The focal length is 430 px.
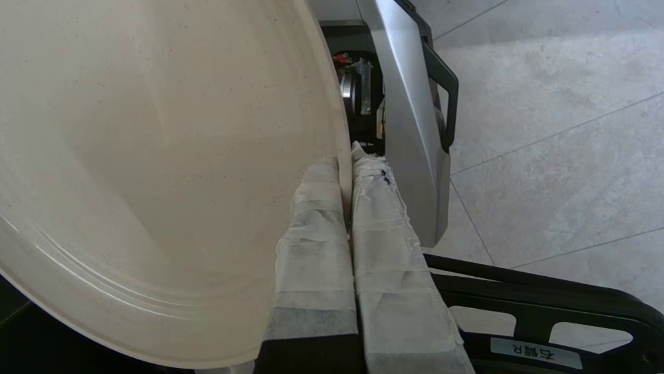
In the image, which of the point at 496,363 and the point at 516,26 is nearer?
the point at 496,363

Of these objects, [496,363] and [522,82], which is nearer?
[496,363]

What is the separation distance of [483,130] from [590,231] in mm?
387

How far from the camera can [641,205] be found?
104.8 centimetres

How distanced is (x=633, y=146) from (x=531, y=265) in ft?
1.317

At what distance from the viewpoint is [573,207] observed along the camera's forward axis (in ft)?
3.601

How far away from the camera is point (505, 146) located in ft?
3.511

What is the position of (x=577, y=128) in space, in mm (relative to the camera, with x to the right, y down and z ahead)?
(562, -135, 1002)

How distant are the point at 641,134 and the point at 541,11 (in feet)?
1.167

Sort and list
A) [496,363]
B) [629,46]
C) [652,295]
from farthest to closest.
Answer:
[652,295] > [629,46] > [496,363]

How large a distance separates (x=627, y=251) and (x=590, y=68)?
0.496 m

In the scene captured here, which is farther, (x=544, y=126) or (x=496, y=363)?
(x=544, y=126)

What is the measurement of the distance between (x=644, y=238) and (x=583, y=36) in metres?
0.537

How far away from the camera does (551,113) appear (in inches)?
39.50

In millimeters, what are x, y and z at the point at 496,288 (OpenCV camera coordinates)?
(80, 50, 212)

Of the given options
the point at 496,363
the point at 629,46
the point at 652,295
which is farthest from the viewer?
the point at 652,295

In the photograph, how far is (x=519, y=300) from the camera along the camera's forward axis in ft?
0.676

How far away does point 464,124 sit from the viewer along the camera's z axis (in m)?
1.070

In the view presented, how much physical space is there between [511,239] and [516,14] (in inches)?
22.90

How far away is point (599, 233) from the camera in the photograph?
3.643ft

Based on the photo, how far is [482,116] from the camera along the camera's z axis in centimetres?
104.9

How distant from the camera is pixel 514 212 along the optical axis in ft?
3.767

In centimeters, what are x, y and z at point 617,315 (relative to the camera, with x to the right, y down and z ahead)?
(12.7, 5.7, 19.5)
